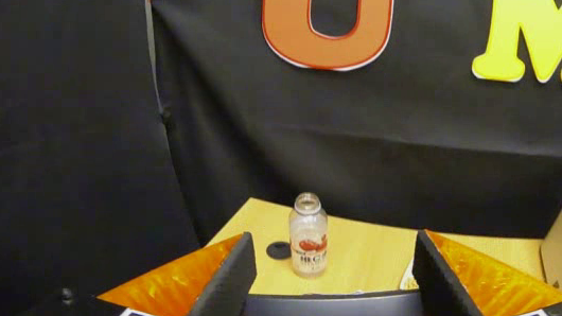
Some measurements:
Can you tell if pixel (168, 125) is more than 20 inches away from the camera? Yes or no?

yes

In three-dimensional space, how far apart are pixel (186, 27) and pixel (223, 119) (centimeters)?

25.6 centimeters

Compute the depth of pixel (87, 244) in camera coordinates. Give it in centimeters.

69.0 centimeters

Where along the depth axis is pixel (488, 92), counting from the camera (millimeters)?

552 millimeters

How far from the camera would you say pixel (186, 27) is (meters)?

0.684 meters

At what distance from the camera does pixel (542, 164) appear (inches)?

21.7 inches

